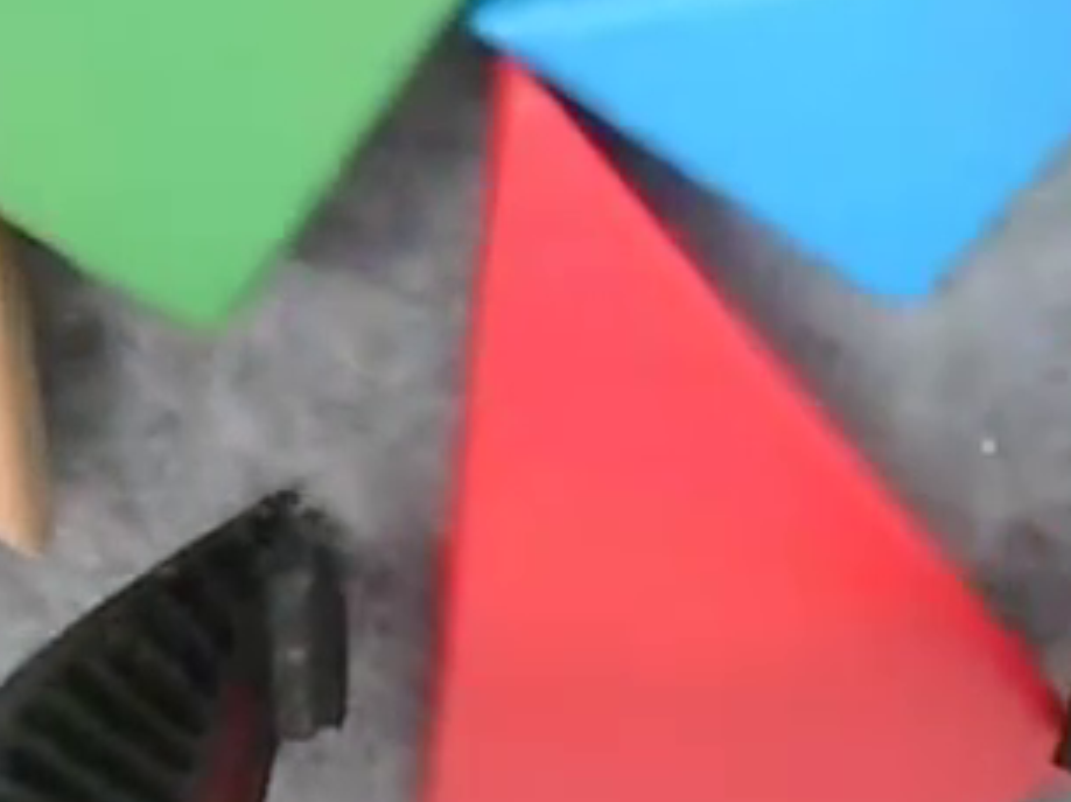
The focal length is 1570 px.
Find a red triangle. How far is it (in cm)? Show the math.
Pixel: (726, 698)
Endpoints: (447, 598), (1032, 660)
Size in pixels = √((1032 - 447)² + (660 - 598)²) = 588 px
Actual size ≈ 4.0 cm
Distance from the camera = focal length · actual size / size in pixels = 1570 · 4.0 / 588 = 10.7 cm
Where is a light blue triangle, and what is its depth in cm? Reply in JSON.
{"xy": [866, 75], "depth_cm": 9.1}
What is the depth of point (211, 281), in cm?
8.8
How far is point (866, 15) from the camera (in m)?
0.089
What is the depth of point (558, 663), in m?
0.107
